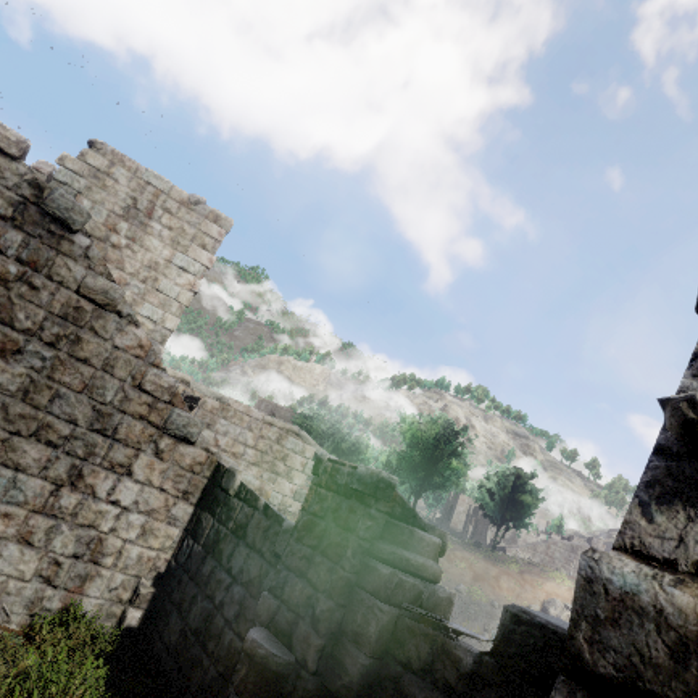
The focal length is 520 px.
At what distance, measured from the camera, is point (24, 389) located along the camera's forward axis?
8.19m

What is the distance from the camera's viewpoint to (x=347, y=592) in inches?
216

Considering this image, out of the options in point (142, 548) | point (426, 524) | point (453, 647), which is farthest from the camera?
point (142, 548)

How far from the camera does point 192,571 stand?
870cm

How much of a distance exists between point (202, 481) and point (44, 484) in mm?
2633

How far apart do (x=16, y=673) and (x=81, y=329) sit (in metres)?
4.85

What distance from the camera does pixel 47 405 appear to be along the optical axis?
330 inches

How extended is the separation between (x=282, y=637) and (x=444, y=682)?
198 cm

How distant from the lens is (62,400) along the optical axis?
8.50m

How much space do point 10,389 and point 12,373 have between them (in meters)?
0.25

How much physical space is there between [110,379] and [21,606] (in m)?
3.67

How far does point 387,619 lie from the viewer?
16.8 feet

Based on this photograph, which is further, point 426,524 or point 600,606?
point 426,524

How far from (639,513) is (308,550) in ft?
14.8

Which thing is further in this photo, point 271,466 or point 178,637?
point 271,466

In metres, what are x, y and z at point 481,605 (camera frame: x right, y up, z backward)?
(11.08, -21.47, -44.75)

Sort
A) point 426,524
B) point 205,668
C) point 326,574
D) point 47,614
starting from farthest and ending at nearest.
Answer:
1. point 47,614
2. point 205,668
3. point 426,524
4. point 326,574

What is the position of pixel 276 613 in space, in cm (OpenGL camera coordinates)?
(-83, -299, -602)

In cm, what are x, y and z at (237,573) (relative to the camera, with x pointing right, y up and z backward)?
(-162, -324, -766)

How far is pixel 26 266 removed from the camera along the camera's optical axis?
8199 millimetres

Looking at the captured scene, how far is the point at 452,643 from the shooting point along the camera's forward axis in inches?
182

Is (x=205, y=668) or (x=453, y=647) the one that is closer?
(x=453, y=647)

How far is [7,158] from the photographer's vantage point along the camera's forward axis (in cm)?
807
